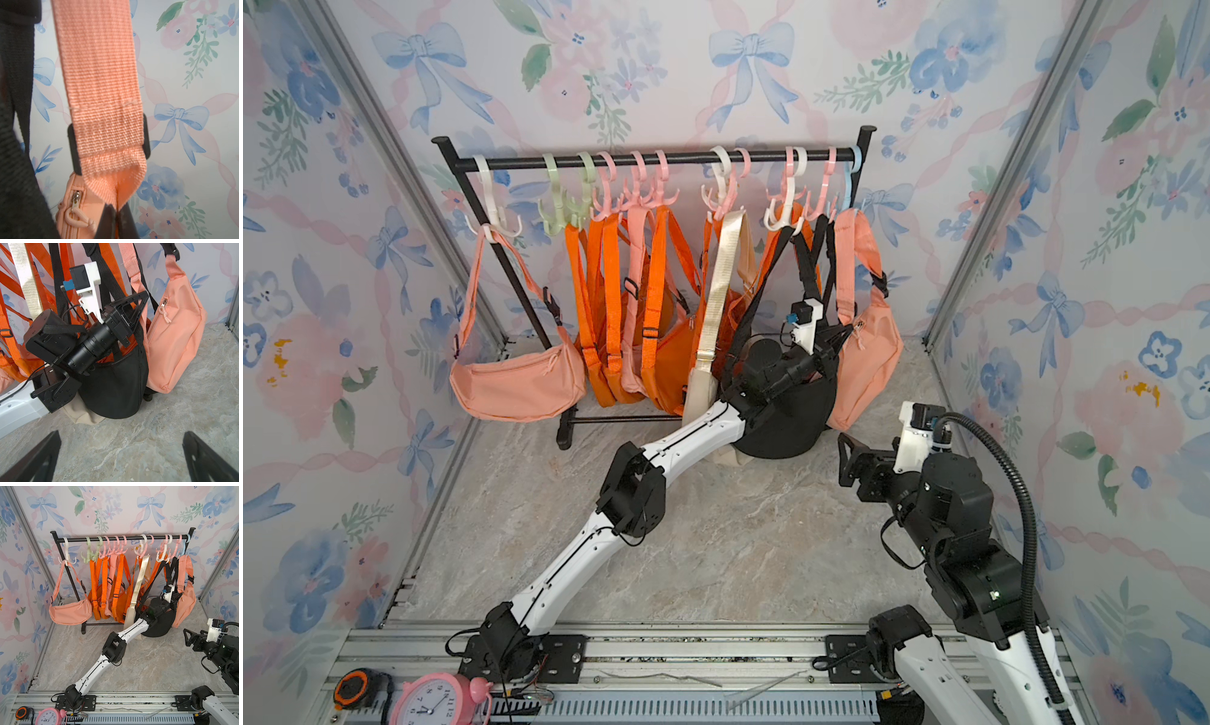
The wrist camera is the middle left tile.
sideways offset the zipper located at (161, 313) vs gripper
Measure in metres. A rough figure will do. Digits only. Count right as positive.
0.09
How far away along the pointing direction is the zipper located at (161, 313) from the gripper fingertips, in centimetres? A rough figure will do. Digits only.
30
